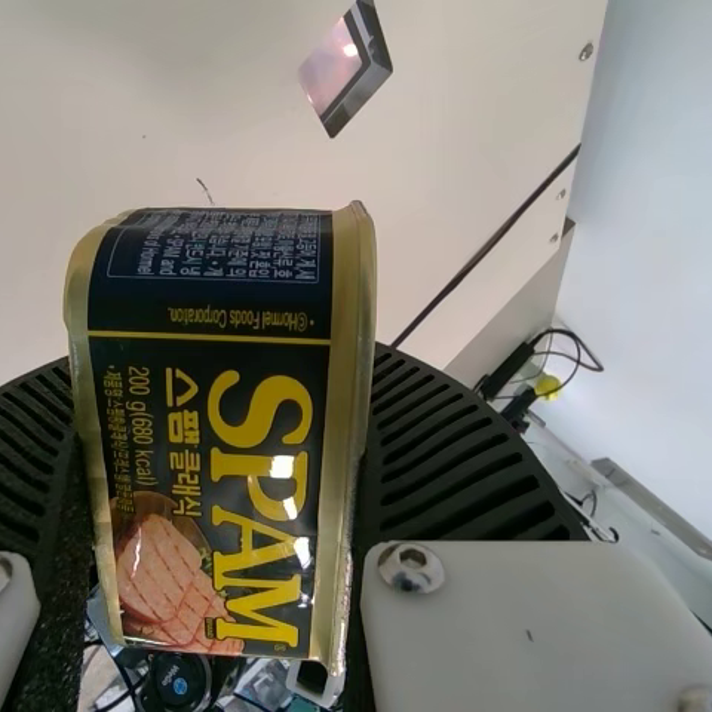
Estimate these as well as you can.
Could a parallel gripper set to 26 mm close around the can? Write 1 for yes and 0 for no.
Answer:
0
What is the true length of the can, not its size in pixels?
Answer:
Maybe 87 mm.
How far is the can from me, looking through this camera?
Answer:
About 97 mm from the camera.
